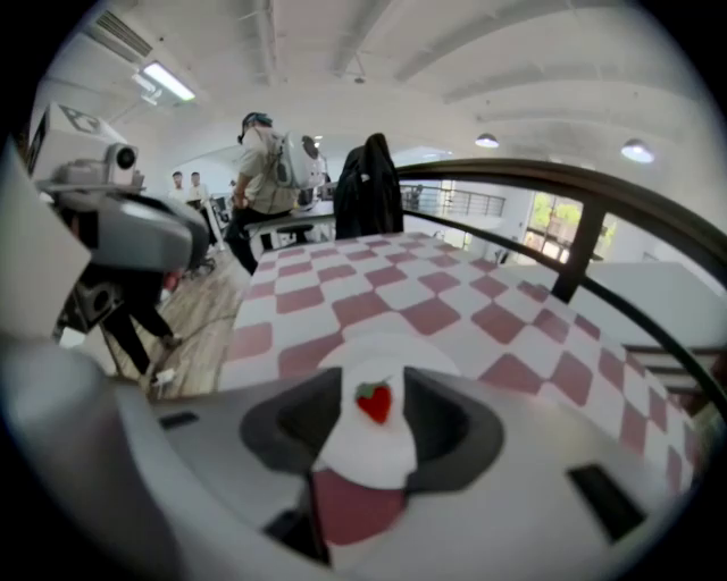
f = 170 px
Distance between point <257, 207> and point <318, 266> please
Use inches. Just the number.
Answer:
38.8
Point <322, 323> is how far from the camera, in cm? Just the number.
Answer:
23.4
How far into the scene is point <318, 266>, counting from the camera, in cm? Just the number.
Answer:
39.9
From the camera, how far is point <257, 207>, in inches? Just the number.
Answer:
38.4
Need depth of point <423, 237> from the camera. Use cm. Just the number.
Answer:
59.5
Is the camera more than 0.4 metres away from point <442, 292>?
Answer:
No
